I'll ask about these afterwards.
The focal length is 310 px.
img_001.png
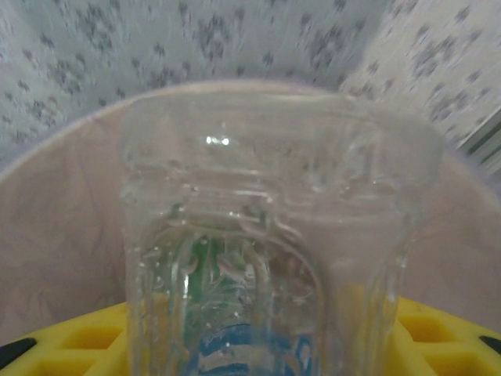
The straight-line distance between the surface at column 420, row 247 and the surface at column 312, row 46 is 8.9 inches.
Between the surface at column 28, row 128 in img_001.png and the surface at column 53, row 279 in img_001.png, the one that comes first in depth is the surface at column 53, row 279 in img_001.png.
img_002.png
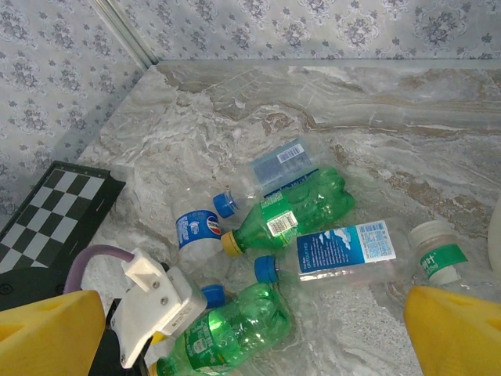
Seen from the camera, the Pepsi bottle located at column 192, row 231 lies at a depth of 14.7 inches.
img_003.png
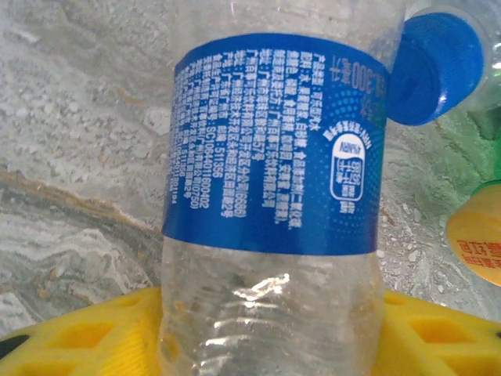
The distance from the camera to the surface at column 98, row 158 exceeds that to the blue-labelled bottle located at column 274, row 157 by 1.9 inches.
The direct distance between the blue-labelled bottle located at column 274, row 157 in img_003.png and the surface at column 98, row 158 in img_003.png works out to 3.0 inches.
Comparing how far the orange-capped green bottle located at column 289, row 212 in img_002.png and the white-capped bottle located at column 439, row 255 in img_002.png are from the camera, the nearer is the white-capped bottle.
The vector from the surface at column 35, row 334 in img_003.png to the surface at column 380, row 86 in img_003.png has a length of 3.5 inches.
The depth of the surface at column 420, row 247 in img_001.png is 7.4 inches.
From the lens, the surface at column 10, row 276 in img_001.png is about 6.1 inches away.
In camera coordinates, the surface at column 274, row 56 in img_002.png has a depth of 24.0 inches.
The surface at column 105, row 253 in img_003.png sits 4.1 inches from the camera.
